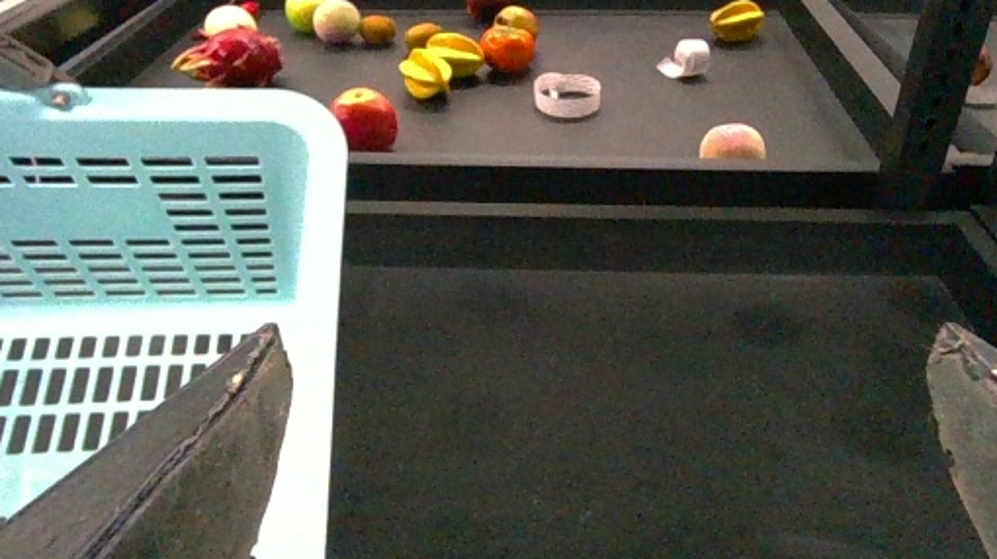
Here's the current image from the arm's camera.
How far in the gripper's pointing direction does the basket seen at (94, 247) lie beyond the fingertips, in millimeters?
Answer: Approximately 271 millimeters
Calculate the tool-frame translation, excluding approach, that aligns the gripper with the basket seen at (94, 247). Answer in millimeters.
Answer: Left 249 millimeters, then down 183 millimeters
